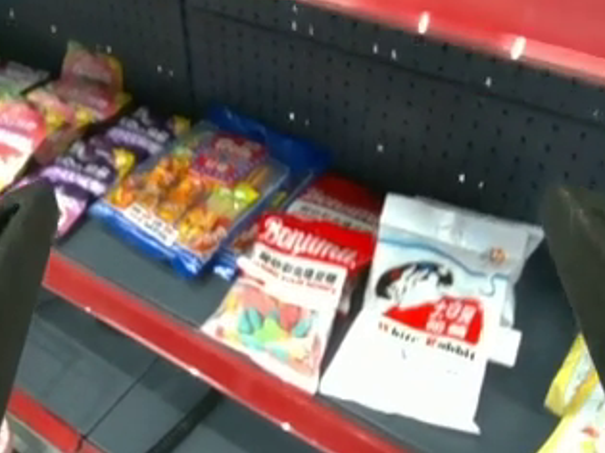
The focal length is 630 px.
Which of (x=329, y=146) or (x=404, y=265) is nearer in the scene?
(x=404, y=265)

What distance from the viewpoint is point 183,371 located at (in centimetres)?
103.2

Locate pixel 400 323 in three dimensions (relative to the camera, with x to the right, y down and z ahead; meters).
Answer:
(0.091, 0.091, 0.602)

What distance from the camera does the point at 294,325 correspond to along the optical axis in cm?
61.1

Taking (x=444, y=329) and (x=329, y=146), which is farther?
(x=329, y=146)

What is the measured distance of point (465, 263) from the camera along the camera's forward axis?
25.18 inches

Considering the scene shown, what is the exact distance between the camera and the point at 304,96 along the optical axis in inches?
30.05

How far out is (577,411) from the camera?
1.842 feet

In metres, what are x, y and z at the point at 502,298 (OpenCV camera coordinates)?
(0.188, 0.068, 0.615)

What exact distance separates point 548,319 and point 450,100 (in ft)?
0.796

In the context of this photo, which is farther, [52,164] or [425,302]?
[52,164]

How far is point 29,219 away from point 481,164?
0.643m

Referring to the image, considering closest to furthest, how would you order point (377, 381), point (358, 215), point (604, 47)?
point (604, 47)
point (377, 381)
point (358, 215)

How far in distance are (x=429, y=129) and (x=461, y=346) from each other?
244 mm

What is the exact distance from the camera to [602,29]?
0.251 meters

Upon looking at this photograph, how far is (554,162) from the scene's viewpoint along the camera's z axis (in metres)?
0.655

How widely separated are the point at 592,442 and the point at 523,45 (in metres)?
0.406

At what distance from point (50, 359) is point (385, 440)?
2.288ft

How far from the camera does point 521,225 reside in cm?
70.6

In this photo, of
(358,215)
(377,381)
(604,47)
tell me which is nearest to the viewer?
(604,47)

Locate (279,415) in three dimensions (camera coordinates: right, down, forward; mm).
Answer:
(-22, 179, 599)

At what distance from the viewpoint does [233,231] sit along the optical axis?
693mm

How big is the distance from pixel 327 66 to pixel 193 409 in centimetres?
57.9
